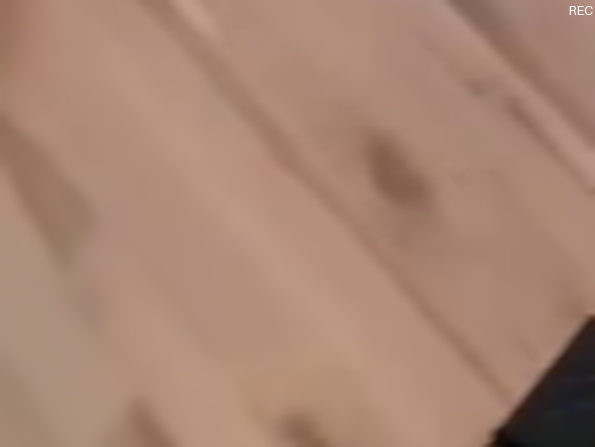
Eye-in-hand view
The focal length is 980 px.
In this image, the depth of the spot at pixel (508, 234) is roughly 37 cm.
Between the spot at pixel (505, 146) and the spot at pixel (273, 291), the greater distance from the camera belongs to the spot at pixel (273, 291).
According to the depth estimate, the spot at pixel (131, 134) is 47 cm from the camera.
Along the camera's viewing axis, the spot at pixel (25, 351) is 50 cm out.
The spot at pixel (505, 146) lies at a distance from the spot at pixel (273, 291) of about 12 cm.
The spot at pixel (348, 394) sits 41 cm from the camera.
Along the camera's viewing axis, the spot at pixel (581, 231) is 36 cm out.
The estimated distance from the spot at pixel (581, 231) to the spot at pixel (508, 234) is 3 cm.
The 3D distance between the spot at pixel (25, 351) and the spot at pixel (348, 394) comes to 17 cm.
